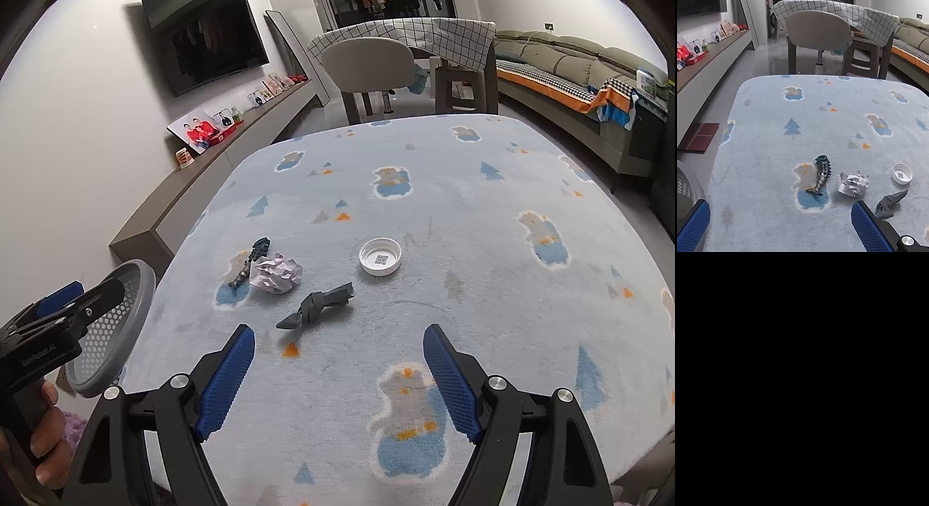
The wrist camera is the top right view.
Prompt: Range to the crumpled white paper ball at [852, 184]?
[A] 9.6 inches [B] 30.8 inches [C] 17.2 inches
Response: [A] 9.6 inches

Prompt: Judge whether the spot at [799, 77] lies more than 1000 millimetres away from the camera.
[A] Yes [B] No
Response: [B] No

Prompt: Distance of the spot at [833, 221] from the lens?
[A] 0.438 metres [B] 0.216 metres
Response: [B] 0.216 metres

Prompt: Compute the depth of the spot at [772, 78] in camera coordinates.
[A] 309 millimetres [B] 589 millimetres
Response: [B] 589 millimetres

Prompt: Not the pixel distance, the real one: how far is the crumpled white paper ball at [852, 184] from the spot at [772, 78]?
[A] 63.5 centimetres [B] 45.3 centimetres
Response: [B] 45.3 centimetres

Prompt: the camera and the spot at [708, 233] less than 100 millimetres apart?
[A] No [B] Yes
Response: [A] No

